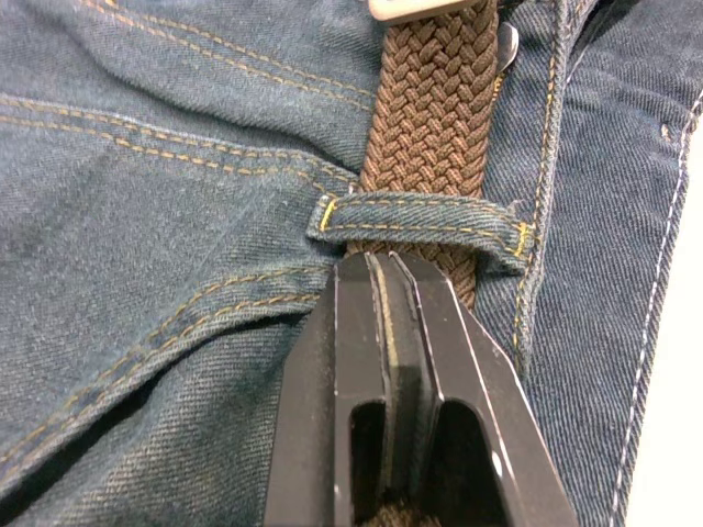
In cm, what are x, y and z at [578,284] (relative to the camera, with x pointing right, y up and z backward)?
(5.4, -0.5, -10.1)

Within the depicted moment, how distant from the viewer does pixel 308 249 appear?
103 millimetres

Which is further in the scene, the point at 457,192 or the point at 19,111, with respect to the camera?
the point at 19,111

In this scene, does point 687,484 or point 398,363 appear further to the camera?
point 687,484

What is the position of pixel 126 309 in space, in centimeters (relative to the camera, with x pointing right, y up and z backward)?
(-5.0, -1.1, -9.6)

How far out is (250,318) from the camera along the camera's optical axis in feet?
0.285

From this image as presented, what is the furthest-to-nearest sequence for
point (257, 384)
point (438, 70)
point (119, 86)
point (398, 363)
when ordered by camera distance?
point (119, 86) > point (438, 70) > point (257, 384) > point (398, 363)

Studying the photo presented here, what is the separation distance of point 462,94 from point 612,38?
0.206 feet

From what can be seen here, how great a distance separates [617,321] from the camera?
0.325 ft

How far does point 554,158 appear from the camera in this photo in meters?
0.107

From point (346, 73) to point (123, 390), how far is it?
0.319ft

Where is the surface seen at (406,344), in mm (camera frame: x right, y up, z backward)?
(8, -12, -63)

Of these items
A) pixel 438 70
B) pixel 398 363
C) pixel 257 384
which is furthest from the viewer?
pixel 438 70

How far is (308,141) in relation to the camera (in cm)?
11.5

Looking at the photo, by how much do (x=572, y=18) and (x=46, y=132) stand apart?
0.146 meters

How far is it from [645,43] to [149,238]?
153 mm

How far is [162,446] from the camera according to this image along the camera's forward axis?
7.3 cm

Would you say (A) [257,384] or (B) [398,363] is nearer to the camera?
(B) [398,363]

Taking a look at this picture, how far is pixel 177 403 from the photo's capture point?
7.7 cm

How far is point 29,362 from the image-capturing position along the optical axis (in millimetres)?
91

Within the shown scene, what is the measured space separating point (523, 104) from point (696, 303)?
0.218 feet

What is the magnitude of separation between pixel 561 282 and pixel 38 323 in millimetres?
120

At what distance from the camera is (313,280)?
9.5 centimetres
